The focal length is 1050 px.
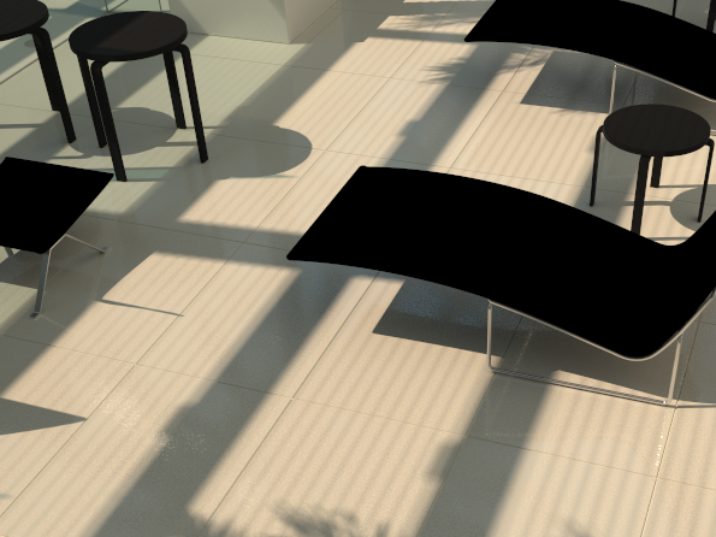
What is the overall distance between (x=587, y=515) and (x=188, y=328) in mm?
2237

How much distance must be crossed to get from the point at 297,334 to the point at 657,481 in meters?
1.89

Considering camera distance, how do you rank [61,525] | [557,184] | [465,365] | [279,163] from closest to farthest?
[61,525] < [465,365] < [557,184] < [279,163]

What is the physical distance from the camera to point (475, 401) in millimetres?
4632

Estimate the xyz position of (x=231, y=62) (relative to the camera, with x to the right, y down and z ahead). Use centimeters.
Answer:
(-92, -148, 801)

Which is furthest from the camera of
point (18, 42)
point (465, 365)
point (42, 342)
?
point (18, 42)

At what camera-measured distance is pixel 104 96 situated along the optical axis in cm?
626

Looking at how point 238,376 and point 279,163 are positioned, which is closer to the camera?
point 238,376

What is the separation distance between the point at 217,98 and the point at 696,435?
14.3 feet

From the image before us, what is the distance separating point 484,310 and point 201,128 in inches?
92.5

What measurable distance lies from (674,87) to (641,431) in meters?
3.54

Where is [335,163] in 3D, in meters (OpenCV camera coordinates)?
(-0.14, -0.63, 6.61)

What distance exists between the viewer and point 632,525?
395 cm

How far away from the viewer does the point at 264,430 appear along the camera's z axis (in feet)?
15.0

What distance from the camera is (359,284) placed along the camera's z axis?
5.47 metres

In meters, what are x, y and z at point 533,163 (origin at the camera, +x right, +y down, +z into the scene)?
(1.06, -0.63, 6.46)

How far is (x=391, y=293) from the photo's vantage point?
5387mm

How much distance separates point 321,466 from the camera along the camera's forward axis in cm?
434

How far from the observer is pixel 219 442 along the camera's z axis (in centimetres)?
451

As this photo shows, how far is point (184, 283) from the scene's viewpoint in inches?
220

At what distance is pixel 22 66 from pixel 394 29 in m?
2.77

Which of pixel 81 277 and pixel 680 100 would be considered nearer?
pixel 81 277

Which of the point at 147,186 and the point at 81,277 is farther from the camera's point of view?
the point at 147,186
